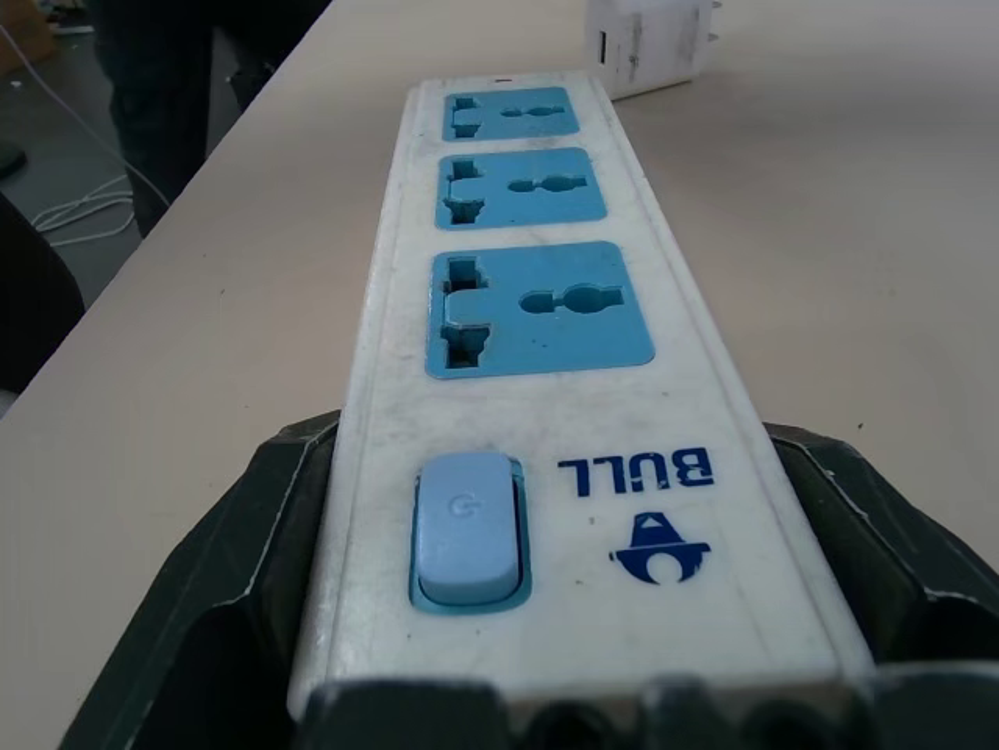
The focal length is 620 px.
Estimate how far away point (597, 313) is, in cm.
9.3
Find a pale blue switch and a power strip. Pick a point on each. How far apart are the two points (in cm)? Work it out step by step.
Pale blue switch: at (465, 555), depth ≈ 6.3 cm
Power strip: at (564, 514), depth ≈ 6.8 cm
Offset in the image plane ≈ 1.1 cm
Depth offset = 6.8 − 6.3 = 0.5 cm
Total distance = √(offset in the image plane² + depth offset²) = √(1.1² + 0.5²) = 1.2 cm
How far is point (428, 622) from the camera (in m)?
0.06
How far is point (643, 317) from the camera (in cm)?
9.1
